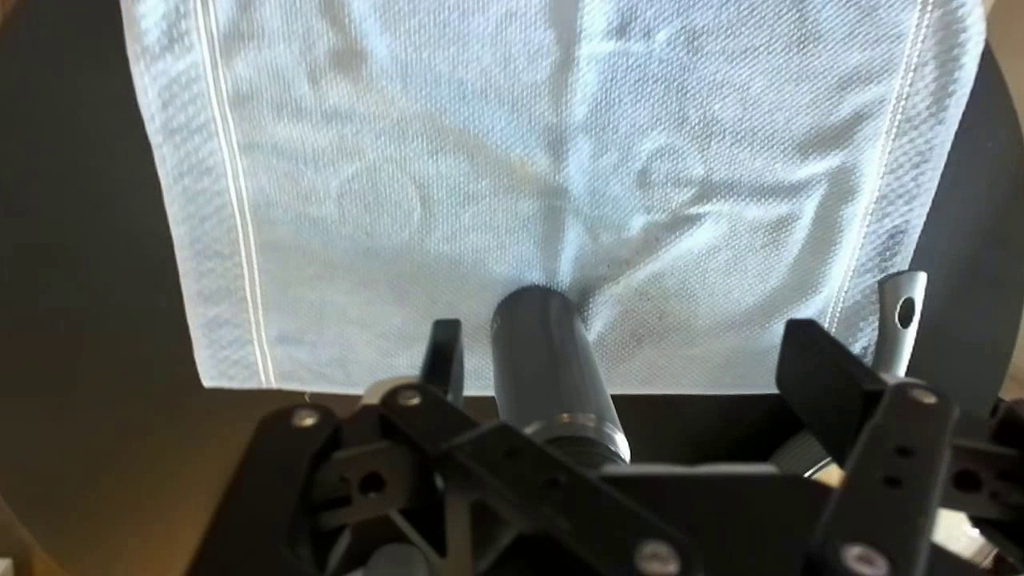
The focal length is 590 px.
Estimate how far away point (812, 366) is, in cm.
14.4
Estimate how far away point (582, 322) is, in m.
0.565
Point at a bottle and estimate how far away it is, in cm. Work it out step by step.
Location: (544, 361)
Endpoints: (497, 405), (597, 366)
Size in the image = √((597 − 497)² + (405 − 366)²) = 107 px
Physical size ≈ 8.0 cm
Depth = focal length × physical size / size in the image = 590 × 8.0 / 107 = 44.1 cm
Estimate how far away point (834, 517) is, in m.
0.080
